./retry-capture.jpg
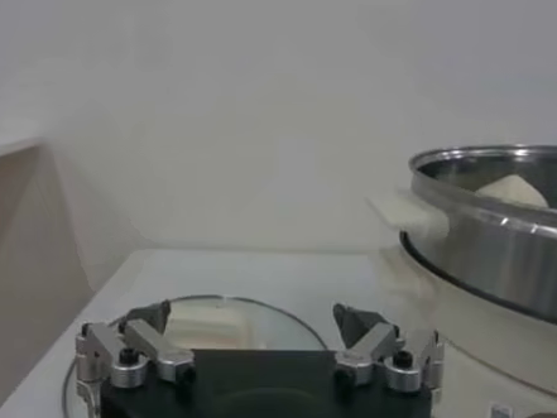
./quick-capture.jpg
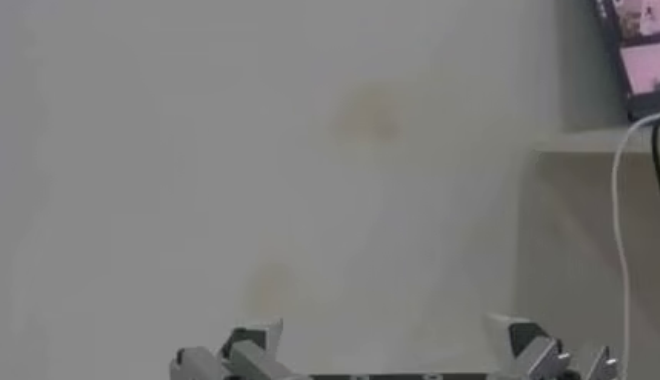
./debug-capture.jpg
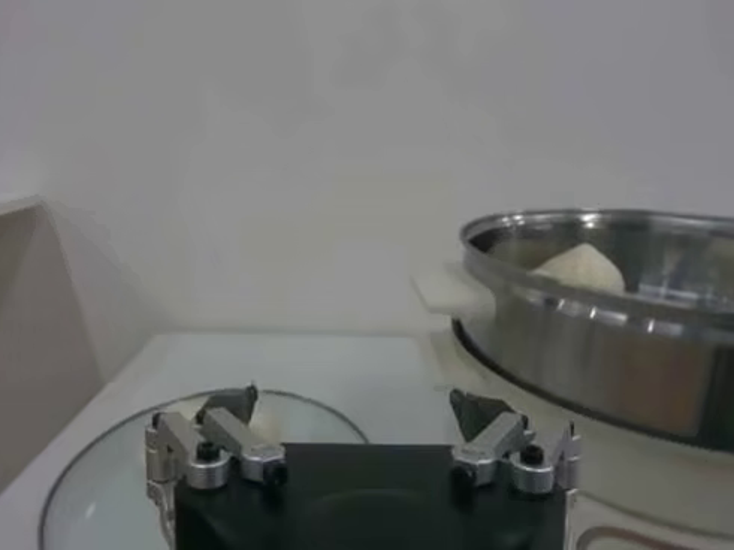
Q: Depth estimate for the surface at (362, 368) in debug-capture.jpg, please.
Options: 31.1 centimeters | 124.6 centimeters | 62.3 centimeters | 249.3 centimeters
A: 62.3 centimeters
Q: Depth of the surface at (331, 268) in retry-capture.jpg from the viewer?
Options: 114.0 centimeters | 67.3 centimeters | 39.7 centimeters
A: 67.3 centimeters
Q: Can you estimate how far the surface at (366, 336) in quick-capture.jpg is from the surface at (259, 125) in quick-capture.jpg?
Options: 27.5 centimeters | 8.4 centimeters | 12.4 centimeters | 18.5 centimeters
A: 27.5 centimeters
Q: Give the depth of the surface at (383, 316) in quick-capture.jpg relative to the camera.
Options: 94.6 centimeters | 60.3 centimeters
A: 60.3 centimeters
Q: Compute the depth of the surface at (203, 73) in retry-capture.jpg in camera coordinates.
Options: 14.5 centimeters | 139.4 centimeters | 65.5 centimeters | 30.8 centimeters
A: 65.5 centimeters
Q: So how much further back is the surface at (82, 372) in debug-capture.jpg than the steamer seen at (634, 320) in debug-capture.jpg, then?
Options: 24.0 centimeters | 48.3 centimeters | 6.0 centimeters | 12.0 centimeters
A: 48.3 centimeters
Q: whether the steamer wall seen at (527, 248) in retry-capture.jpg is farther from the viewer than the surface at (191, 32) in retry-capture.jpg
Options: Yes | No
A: No
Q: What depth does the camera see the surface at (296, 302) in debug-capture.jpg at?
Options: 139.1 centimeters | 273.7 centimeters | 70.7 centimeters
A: 70.7 centimeters
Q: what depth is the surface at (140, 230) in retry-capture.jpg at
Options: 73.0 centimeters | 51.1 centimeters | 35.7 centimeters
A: 73.0 centimeters
